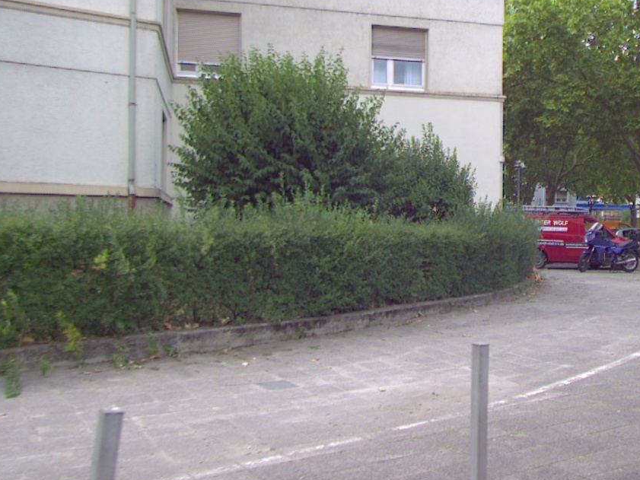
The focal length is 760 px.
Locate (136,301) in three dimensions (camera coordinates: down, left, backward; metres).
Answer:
(0.57, 1.74, -7.62)

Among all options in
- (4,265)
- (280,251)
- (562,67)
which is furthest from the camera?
(562,67)

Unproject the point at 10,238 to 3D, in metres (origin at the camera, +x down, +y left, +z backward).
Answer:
(-0.02, 2.64, -6.95)

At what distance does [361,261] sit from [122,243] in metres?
3.13

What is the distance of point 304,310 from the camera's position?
29.5 ft

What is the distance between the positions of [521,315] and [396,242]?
198 centimetres

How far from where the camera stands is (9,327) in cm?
673

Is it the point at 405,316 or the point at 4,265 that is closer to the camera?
the point at 4,265

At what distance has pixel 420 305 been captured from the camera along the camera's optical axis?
34.3ft

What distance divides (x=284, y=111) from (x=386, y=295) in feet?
9.67

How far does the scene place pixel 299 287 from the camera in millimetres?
8994

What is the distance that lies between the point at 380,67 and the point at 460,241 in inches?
425

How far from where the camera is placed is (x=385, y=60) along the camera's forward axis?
20979 millimetres

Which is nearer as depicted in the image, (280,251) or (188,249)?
(188,249)

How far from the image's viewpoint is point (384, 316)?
9900 mm

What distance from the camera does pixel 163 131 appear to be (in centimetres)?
1627

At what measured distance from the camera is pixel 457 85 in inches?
815

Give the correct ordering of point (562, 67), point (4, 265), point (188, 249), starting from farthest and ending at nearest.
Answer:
point (562, 67) > point (188, 249) > point (4, 265)

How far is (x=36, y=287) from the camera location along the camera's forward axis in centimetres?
725

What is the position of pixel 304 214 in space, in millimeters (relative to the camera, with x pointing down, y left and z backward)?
(-283, 166, -9009)

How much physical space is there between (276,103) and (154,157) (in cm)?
447

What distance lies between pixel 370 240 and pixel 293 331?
5.39ft
